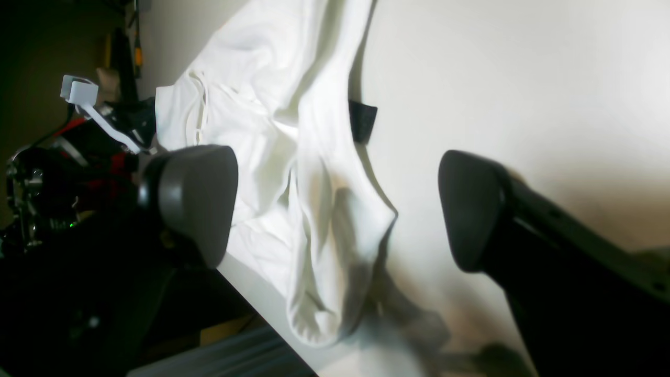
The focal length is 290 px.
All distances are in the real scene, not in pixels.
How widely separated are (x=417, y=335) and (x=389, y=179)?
0.257ft

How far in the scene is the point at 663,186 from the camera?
7.8cm

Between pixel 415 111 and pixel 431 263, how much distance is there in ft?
0.23

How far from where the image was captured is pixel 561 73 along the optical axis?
0.09 meters

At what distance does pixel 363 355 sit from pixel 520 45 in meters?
0.16

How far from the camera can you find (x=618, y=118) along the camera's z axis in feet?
0.28

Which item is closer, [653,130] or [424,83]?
[653,130]

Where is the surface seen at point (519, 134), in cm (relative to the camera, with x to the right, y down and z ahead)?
(6.6, -2.0, 10.3)

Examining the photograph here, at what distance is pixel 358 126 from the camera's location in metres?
0.15

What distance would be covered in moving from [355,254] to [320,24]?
12.9 centimetres

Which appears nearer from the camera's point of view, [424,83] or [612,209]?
[612,209]

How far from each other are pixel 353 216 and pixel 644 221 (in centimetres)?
9.8

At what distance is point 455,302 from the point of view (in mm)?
126

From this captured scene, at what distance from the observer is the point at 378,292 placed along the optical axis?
0.458 ft

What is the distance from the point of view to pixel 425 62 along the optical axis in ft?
0.42

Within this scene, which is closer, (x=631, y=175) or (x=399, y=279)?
(x=631, y=175)

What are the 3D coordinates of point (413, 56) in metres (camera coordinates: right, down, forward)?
(0.036, -0.061, 0.133)

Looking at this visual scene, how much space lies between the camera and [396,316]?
0.15 metres

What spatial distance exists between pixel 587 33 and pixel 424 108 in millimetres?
58

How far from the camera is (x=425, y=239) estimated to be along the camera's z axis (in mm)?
135

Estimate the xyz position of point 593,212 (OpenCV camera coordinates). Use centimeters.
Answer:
(8.1, 0.7, 8.9)
